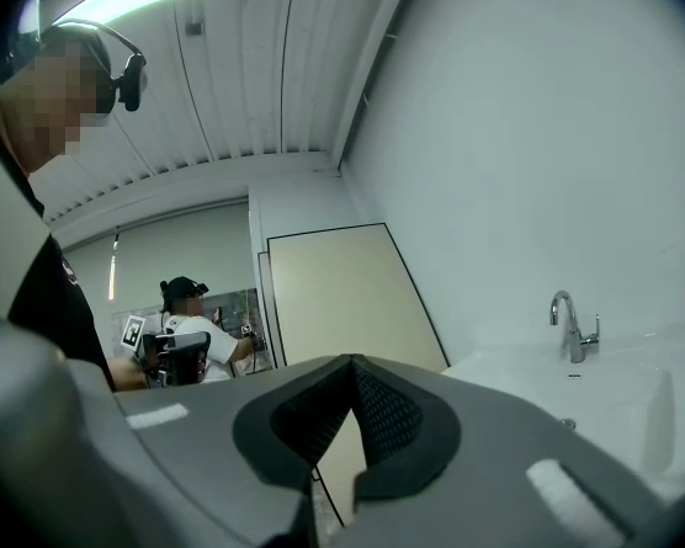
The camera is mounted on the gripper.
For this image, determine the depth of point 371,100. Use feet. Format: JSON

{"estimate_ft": 3.9}

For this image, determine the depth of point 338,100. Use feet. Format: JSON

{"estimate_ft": 4.3}

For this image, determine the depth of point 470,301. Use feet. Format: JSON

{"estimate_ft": 2.7}

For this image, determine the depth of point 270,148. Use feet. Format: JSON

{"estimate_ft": 5.6}

